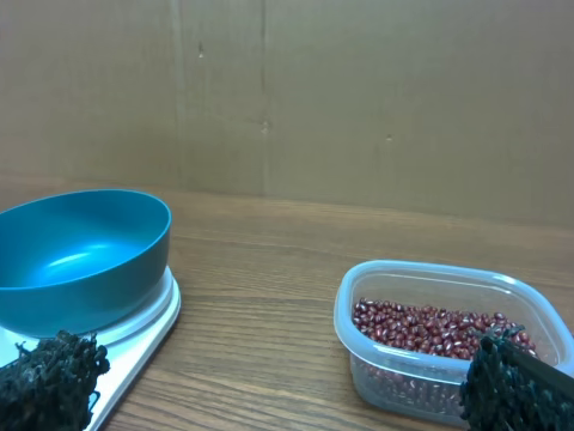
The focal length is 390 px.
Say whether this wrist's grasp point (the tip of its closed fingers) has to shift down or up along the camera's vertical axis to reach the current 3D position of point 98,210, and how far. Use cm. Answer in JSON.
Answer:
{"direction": "up", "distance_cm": 4.0}

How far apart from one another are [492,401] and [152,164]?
2.165 ft

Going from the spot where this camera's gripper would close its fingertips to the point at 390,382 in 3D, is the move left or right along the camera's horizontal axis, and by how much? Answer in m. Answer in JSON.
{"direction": "right", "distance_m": 0.070}

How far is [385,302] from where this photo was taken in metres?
0.336

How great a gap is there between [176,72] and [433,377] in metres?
0.551

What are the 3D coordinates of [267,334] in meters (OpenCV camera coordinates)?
(-0.018, 0.110, 0.358)

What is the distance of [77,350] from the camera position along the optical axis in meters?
0.086

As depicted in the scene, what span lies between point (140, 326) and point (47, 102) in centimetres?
54.1

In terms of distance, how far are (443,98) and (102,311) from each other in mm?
491

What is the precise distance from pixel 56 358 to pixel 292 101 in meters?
0.543

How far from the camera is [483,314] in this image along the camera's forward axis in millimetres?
322

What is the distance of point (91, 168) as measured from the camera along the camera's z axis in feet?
2.297

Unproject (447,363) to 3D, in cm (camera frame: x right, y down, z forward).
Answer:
(9.8, 9.0, 23.5)

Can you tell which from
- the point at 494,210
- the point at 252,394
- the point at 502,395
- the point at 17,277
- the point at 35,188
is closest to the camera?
the point at 502,395

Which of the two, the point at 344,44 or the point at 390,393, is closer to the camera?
the point at 390,393

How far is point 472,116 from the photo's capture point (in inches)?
21.10

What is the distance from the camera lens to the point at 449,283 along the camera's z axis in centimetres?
32.8

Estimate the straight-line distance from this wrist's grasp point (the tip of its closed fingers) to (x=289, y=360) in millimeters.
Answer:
251

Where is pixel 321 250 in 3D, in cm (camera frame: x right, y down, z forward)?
(4.4, 4.5, 49.7)

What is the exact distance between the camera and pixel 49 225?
1.243 ft

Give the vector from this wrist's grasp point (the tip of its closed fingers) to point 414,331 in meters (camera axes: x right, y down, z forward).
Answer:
(0.100, 0.056, 0.209)

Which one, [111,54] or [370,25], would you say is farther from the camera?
[111,54]

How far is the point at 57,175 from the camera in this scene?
722 mm

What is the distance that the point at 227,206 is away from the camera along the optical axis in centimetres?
61.4

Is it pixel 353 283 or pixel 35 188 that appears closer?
pixel 353 283

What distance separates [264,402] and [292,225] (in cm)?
29.7

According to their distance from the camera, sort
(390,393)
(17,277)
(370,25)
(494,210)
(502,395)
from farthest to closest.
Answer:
(494,210) > (370,25) > (17,277) > (390,393) > (502,395)
